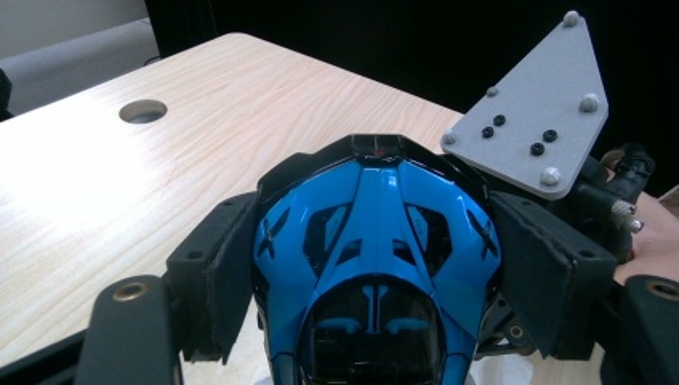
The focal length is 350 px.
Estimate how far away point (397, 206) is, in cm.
7.9
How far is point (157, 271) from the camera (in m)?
0.256
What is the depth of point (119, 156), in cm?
33.6
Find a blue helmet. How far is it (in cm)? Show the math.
Position in the image: (375, 249)
Opposite edges: (253, 260), (500, 258)
Size in the image = √((500 − 253)² + (260 − 258)²) = 247 px
Real size ≈ 6.0 cm
Distance from the camera = focal length × real size / size in the image = 350 × 6.0 / 247 = 8.5 cm
